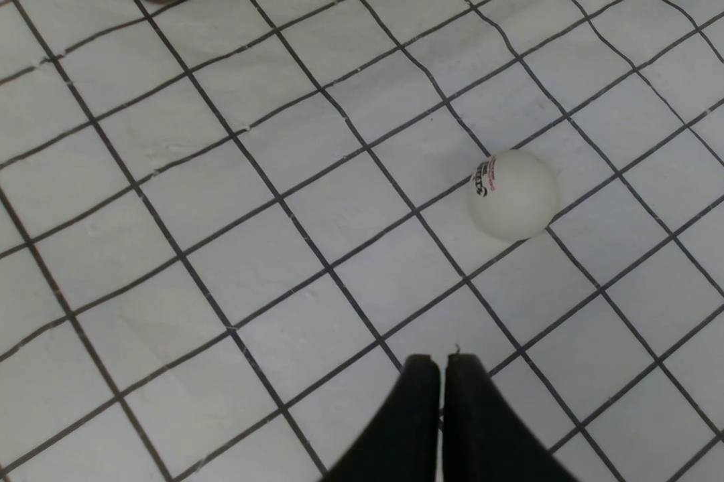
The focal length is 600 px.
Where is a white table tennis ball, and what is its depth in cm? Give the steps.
Location: (512, 188)
Edge pixels: (487, 233), (538, 159)
Span in pixels = √((538 − 487)² + (233 − 159)²) = 90 px
Actual span ≈ 3.9 cm
Depth = focal length × actual span ÷ span in pixels = 600 × 3.9 ÷ 90 = 26.0 cm
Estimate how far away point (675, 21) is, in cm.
34.0
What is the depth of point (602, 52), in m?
0.326
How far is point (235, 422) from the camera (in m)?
0.243
